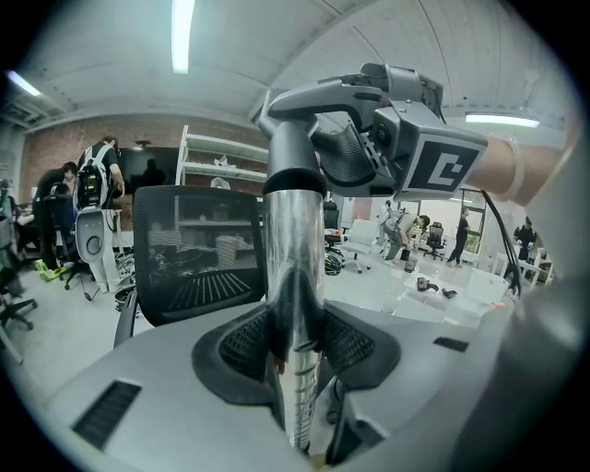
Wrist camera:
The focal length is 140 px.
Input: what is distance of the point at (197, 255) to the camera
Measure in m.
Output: Approximately 0.46 metres.
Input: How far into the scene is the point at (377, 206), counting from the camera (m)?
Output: Approximately 5.94 metres.
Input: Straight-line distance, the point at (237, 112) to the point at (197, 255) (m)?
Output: Approximately 3.45 metres.
